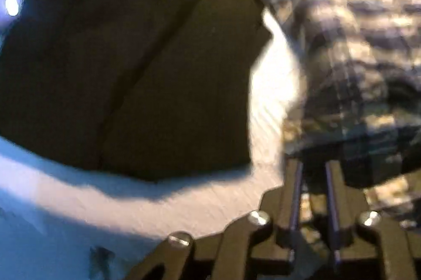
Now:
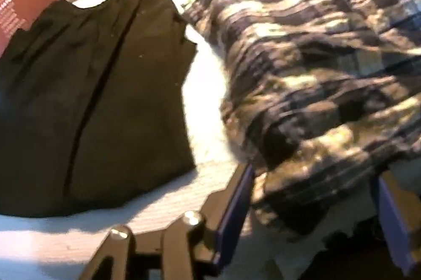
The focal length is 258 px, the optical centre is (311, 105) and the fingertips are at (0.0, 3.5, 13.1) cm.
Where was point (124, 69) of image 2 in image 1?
[190, 35]
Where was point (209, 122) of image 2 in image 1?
[272, 119]
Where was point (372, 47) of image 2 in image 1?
out of view
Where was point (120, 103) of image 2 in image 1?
[178, 70]
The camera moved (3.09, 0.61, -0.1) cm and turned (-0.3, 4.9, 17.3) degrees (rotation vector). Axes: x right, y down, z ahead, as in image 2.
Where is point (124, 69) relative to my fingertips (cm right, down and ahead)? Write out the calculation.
Match in image 1: (190, 35)
Lens distortion: too large to triangulate
Depth by eye ≈ 15.5 cm
Right of the camera ≈ -14.0 cm
Down from the camera ≈ -2.7 cm
From the fingertips = (right, down, depth) - fingertips = (-14.0, -2.7, 15.5) - (0.0, 3.5, 13.1) = (-14.0, -6.2, 2.4) cm
If I closed now, would that point be between the fingertips? no
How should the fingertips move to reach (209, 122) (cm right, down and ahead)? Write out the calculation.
Match in image 1: (272, 119)
Lens distortion: too large to triangulate
Depth by eye ≈ 14.8 cm
Right of the camera ≈ -6.2 cm
Down from the camera ≈ 1.0 cm
From the fingertips = (right, down, depth) - fingertips = (-6.2, 1.0, 14.8) - (0.0, 3.5, 13.1) = (-6.2, -2.5, 1.7) cm
If I closed now, would that point be between the fingertips? no
